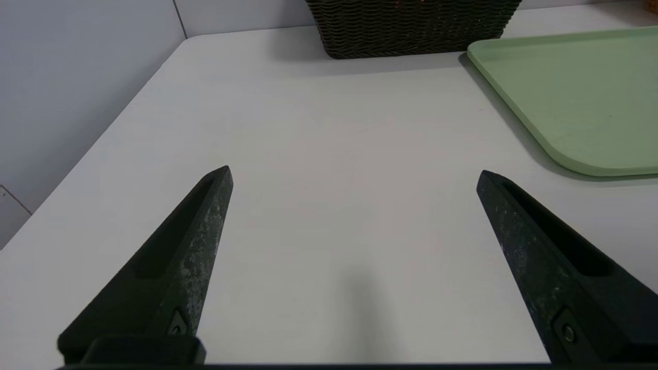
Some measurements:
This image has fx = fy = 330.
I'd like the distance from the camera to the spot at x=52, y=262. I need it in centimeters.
23 cm from the camera.
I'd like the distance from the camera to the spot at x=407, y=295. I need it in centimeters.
19 cm from the camera.
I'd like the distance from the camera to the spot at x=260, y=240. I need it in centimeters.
23 cm from the camera.
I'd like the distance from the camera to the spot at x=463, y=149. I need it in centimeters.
29 cm from the camera.
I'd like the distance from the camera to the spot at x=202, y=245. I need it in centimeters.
9 cm from the camera.
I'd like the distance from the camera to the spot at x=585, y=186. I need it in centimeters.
24 cm from the camera.
